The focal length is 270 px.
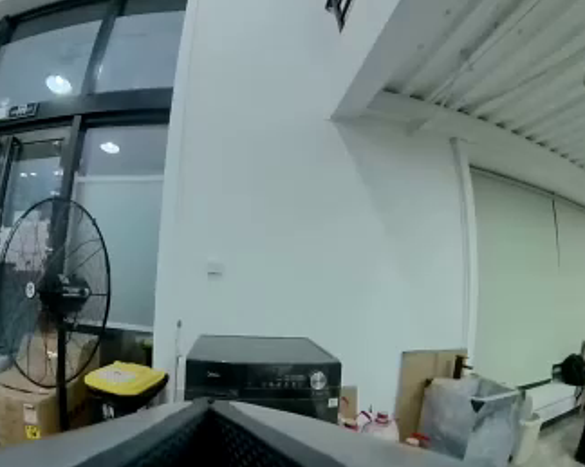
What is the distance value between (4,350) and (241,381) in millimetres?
1718

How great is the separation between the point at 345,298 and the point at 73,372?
1.840 m

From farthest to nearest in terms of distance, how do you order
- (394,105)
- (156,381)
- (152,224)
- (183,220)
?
(394,105) > (152,224) > (183,220) > (156,381)

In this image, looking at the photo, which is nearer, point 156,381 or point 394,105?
point 156,381

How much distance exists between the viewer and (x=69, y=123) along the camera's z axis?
6.314 ft

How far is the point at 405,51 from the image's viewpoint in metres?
1.479

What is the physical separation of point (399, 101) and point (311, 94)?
72.3 centimetres

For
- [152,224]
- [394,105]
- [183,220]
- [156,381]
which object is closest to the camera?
[156,381]

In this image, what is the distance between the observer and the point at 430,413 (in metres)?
1.749

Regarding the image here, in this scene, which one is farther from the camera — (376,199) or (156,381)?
(376,199)

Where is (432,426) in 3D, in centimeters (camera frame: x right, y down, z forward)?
(109.2, 131.6, 168.6)

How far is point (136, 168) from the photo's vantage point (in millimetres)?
2045

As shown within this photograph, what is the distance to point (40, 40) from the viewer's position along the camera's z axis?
2.045m

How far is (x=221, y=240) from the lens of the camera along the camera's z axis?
1.730m

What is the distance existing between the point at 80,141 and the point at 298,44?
6.873 feet

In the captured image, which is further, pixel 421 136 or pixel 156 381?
pixel 421 136

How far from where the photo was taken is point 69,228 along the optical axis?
178.1 centimetres

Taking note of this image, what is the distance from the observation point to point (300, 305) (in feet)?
5.806

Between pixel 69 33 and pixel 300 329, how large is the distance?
3890 millimetres

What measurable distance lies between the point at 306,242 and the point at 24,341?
2031 mm

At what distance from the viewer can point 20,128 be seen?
1.793 m

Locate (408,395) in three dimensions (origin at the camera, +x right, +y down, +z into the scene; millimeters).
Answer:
(928, 1157, 1853)

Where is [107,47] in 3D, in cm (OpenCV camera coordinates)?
(-174.6, -203.2, 217.8)
